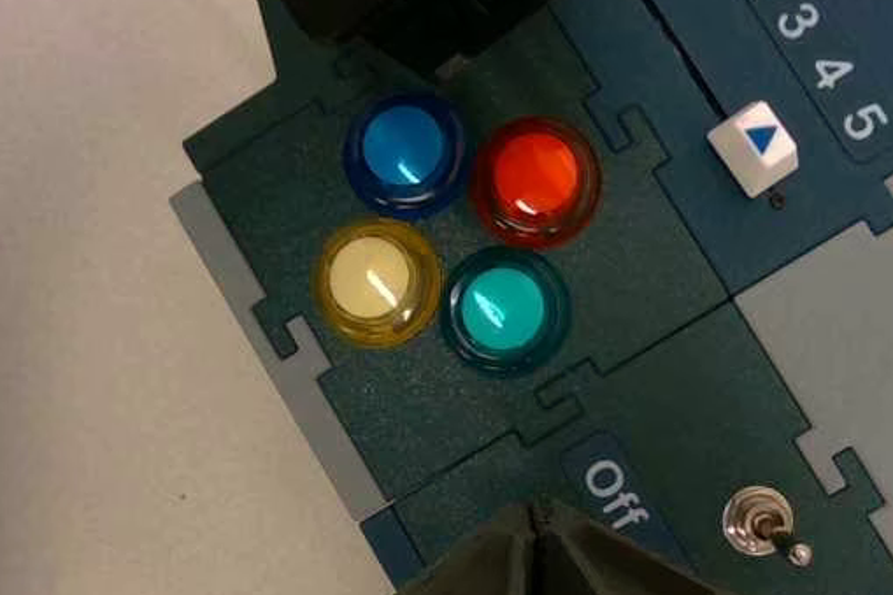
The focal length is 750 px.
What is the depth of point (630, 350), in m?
0.183
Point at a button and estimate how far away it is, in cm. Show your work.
Position in the image: (504, 308)
Opposite edges: (446, 298), (569, 325)
Span in pixels = √((569 − 446)² + (325 − 298)²) = 126 px
Actual span ≈ 3.1 cm
Depth = focal length × actual span / span in pixels = 750 × 3.1 / 126 = 18.5 cm
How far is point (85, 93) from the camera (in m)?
0.287
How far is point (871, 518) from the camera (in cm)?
17.9
